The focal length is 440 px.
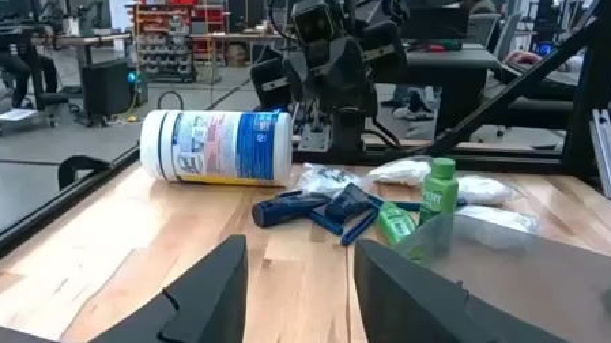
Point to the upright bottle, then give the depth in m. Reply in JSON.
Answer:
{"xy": [437, 191], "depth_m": 0.371}

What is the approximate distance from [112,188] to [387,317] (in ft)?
1.414

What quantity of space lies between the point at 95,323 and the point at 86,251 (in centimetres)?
9.0

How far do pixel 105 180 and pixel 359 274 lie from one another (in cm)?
44.6

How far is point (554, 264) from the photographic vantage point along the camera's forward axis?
1.191 ft

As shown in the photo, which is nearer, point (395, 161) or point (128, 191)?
point (128, 191)

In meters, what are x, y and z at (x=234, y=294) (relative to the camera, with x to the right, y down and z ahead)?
(-0.014, 0.024, 0.084)

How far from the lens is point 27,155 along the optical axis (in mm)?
2452

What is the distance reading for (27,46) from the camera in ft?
10.208

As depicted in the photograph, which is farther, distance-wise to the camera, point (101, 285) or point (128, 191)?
point (128, 191)

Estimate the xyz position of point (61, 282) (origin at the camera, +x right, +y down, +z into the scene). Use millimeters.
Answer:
(-187, 85, 318)

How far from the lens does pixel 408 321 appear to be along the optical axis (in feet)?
0.253

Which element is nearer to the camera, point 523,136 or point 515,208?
point 515,208

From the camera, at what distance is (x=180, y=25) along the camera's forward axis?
3.627 m

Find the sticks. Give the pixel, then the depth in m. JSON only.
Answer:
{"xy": [319, 210], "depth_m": 0.426}

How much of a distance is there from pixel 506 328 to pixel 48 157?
2.832m

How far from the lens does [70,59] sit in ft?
11.719

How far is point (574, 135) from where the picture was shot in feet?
1.932

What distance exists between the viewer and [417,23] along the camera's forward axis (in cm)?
120.9
